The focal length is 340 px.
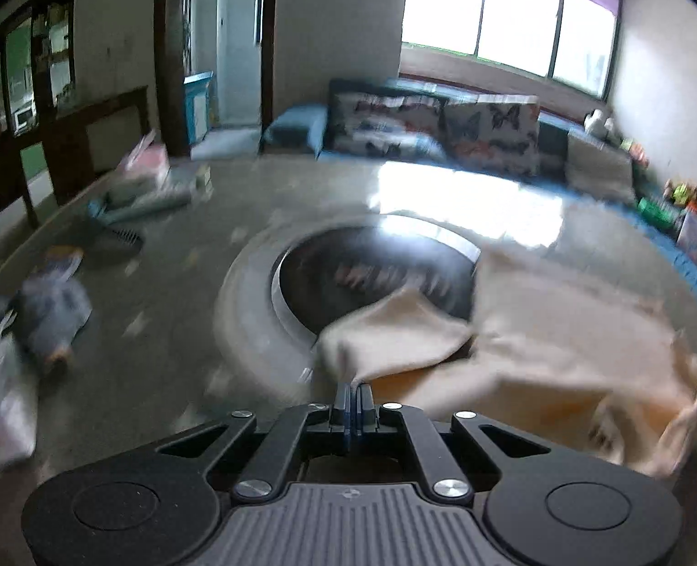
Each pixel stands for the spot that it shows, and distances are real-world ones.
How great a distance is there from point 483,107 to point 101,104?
252.3cm

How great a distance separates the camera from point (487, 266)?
0.362 metres

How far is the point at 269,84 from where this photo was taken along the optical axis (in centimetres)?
187.5

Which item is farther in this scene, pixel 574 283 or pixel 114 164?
pixel 114 164

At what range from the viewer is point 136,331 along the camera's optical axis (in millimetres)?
258

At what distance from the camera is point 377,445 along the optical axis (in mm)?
98

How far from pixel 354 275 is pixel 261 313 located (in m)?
0.103

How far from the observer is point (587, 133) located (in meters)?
1.839

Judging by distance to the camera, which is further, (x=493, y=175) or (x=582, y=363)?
(x=493, y=175)

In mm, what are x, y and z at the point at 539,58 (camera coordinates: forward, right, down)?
(2128, 1645, -2019)

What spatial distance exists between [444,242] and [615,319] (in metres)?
0.235

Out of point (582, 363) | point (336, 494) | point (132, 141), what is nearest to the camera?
point (336, 494)

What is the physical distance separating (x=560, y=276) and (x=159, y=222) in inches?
20.71

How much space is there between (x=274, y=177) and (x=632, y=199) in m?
2.359

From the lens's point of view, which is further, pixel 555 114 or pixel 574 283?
pixel 555 114

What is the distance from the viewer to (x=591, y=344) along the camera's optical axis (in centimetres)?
27.3

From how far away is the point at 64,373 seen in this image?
8.31 inches

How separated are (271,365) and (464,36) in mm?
3027

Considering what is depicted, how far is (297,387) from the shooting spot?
234mm

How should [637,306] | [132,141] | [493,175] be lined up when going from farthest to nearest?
[132,141]
[493,175]
[637,306]

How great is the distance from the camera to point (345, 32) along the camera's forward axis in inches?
65.05

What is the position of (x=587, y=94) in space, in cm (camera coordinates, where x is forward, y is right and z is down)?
(216.3, 215.1, -178.7)

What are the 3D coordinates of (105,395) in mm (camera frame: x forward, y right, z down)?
(204, -191, 83)
